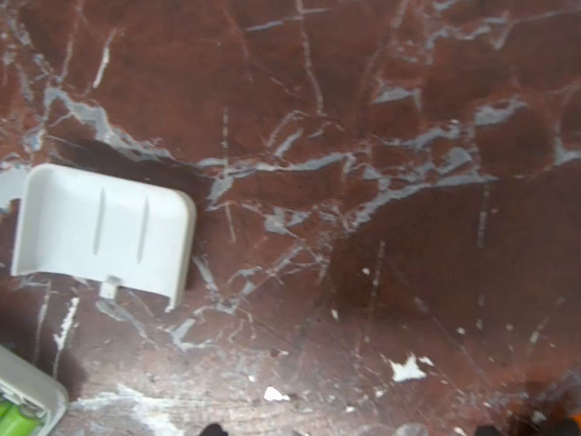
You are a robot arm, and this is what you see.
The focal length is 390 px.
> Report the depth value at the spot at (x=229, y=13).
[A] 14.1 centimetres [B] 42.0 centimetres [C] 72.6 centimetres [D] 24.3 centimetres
[A]
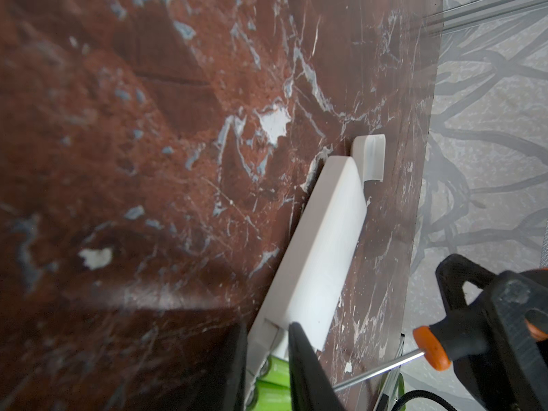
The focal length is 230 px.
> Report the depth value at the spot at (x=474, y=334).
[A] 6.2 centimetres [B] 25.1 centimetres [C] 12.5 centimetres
[C]
